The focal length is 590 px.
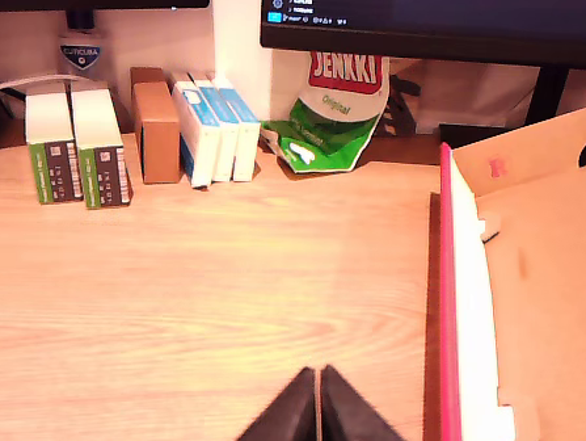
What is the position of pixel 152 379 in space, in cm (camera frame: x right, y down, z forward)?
(-7.3, 8.3, 30.7)

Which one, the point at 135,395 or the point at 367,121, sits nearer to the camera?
the point at 135,395

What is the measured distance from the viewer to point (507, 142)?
443mm

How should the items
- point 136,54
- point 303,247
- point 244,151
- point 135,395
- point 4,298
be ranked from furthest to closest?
point 136,54, point 244,151, point 303,247, point 4,298, point 135,395

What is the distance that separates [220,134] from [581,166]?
10.96 inches

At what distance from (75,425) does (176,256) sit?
0.153 metres

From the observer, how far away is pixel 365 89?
22.04 inches

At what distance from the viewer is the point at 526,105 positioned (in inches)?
25.01

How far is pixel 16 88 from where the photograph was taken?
1.951ft

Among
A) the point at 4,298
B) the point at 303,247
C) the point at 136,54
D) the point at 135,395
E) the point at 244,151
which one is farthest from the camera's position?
the point at 136,54

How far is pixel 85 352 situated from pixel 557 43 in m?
0.412

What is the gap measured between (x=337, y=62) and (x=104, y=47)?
0.231 meters

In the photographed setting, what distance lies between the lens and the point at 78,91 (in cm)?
55.2

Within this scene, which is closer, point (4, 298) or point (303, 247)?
point (4, 298)

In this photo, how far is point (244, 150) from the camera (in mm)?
512

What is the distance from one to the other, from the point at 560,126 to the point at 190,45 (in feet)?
1.178

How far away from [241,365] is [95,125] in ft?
0.840

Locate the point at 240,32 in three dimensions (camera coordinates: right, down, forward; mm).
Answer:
(-51, -185, 599)

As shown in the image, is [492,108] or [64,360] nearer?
[64,360]

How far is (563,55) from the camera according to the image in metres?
0.477

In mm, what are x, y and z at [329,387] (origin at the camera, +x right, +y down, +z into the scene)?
(7, 33, 116)

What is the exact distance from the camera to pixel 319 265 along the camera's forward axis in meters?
0.411

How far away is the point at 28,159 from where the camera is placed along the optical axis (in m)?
0.535
